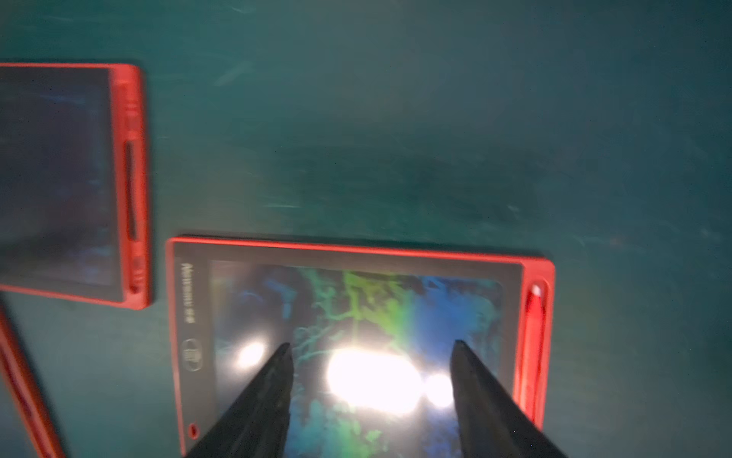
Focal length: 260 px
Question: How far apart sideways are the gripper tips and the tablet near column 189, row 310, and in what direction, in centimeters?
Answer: 11.7 centimeters to the left, approximately.

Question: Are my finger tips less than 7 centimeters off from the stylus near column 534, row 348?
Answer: no

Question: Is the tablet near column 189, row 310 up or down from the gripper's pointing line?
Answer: The gripper should go down.

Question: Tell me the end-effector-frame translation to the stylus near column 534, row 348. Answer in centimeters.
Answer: Shift 9.1 centimeters to the right, 3.6 centimeters down and 3.3 centimeters forward.

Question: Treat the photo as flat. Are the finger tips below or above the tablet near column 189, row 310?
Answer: The finger tips appear below the tablet near column 189, row 310 in the photo.

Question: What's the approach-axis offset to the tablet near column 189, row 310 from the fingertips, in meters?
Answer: Looks like 0.060 meters.

